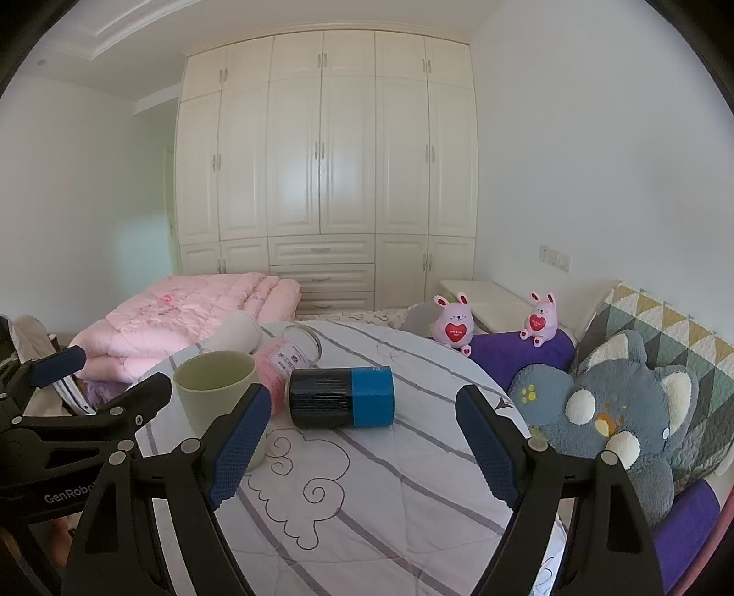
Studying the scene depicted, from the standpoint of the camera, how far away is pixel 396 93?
161.0 centimetres

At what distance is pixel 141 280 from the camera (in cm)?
245.4

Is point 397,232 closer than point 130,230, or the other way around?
point 397,232

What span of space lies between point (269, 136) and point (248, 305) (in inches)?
53.20

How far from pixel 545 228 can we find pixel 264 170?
1867 mm

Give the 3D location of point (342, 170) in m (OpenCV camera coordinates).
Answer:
(-0.138, -1.030, 1.830)

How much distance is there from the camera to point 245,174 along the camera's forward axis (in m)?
1.782

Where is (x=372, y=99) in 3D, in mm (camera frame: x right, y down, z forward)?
(72, -1572, 1624)

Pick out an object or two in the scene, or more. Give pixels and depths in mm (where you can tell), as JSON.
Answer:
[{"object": "round cloth-covered table", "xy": [390, 504], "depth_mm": 200}, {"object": "white paper cup", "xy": [236, 334], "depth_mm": 395}, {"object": "pale green cup", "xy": [215, 390]}, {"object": "grey plush", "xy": [610, 412]}]

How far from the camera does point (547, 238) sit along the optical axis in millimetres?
1193

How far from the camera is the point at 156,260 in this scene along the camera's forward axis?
271.7cm

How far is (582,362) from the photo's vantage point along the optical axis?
2.039 ft

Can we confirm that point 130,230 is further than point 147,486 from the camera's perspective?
Yes

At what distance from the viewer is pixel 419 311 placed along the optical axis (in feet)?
4.780

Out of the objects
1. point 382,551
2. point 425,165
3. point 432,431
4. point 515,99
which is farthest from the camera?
point 425,165

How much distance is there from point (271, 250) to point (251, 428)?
6.823 feet

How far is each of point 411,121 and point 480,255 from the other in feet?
3.741

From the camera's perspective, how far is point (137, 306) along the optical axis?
3.497 feet
